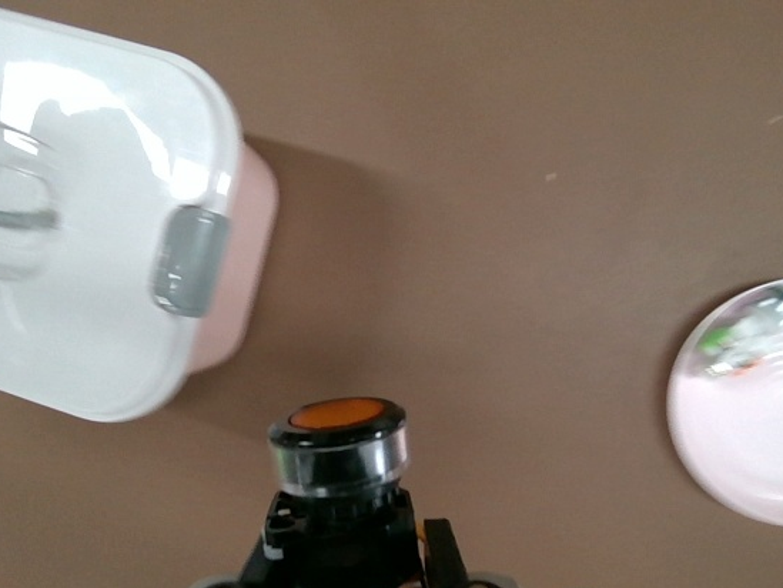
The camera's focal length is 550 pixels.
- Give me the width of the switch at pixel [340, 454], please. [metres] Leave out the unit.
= 0.033
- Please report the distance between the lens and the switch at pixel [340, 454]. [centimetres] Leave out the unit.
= 12.7
